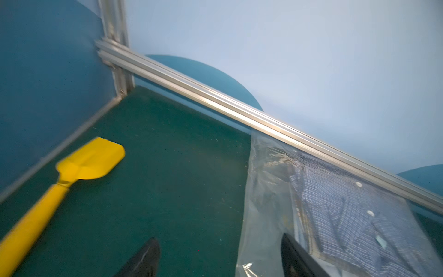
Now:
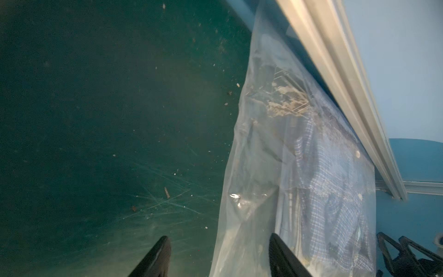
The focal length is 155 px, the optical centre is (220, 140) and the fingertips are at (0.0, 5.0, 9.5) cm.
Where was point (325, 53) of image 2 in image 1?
[283, 135]
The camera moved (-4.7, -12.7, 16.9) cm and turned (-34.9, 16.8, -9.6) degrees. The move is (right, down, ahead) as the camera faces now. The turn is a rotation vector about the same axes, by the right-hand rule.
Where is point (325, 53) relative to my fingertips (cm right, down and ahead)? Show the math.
Same point in image 1: (283, 135)
Lens distortion: small
With the camera's turn undone = (283, 135) rotated by (34.9, -16.8, 9.6) degrees = (250, 39)
Shift in x = 250 − 325 = -75 px
Pixels from centre = 250 − 220 = 30 px
Depth = (focal length × move right − pixels from centre × move ahead) / shift = (155 × (-4.7) − 30 × 16.9) / (-75) = (-728.5 − 507) / (-75) = -1235.5 / (-75) = 16.5 cm
Right of the camera ≈ 11.3 cm
Down from the camera ≈ -8.7 cm
Offset = (right, down, depth) − fingertips = (11.3, -8.7, 16.5) − (0.0, 5.0, 9.5) = (11.3, -13.7, 7.0) cm
Would the fingertips close on that exact spot? no
